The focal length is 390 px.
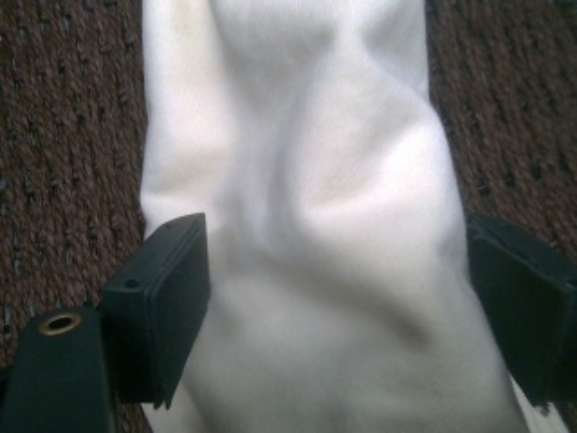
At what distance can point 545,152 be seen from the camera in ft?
0.45

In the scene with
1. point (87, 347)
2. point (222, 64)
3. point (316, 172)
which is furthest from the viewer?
point (222, 64)

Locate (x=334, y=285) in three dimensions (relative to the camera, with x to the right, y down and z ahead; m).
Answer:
(0.009, 0.014, 0.079)

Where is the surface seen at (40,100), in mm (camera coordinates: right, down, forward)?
(-102, -48, 161)

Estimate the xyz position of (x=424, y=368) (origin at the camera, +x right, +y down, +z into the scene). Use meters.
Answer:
(0.026, 0.029, 0.074)

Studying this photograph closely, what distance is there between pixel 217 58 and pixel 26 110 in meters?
0.11

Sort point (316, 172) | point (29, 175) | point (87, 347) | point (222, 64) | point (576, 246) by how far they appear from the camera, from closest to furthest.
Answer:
point (87, 347)
point (316, 172)
point (222, 64)
point (576, 246)
point (29, 175)

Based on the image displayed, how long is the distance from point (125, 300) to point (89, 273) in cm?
8.7

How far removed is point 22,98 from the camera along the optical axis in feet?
0.53

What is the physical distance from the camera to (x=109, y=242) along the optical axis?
0.473ft

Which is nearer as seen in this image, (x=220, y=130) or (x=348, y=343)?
(x=348, y=343)

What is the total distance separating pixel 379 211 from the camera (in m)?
0.07

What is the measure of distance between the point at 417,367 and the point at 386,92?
5.4 cm

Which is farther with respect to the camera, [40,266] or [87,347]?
[40,266]

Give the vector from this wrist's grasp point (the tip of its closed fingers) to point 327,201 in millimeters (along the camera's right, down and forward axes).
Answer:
(-4, -9, -35)

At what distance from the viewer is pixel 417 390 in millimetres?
74

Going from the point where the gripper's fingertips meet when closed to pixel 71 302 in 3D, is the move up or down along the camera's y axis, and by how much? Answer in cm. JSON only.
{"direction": "down", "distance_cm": 2.4}

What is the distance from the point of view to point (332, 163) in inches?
3.06

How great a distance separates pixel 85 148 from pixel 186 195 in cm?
7.0

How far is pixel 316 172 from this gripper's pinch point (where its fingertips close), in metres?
0.04

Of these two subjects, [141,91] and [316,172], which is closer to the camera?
[316,172]

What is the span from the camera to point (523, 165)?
13.8 cm

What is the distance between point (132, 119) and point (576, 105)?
0.17m

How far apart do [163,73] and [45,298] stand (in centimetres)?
9.5

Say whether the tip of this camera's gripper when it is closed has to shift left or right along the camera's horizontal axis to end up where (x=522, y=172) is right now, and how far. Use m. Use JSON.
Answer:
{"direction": "right", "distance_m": 0.071}

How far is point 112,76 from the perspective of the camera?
0.528 ft

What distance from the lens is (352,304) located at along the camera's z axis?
78 millimetres
